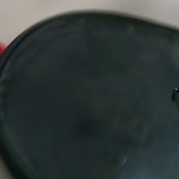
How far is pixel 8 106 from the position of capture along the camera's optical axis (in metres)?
0.170

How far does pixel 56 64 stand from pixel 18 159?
0.073m

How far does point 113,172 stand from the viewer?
16.6 centimetres

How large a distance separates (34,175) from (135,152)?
0.209 feet

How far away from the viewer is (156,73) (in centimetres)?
21.7

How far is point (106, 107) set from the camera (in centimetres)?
19.1

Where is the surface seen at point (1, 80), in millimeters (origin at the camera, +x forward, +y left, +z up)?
(176, 56, 5)

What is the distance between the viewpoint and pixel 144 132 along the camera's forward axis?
0.614 feet

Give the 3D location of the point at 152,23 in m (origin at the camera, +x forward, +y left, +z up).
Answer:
(0.238, -0.052, 0.056)

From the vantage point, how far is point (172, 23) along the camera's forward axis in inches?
10.29

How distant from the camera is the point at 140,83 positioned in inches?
8.21

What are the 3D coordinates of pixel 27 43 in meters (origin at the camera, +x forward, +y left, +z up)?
(0.198, 0.045, 0.033)

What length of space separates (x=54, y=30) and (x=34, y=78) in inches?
1.76

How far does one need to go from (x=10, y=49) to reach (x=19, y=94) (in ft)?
0.117

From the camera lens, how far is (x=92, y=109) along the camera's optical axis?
187mm

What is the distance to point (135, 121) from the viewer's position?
0.190 metres
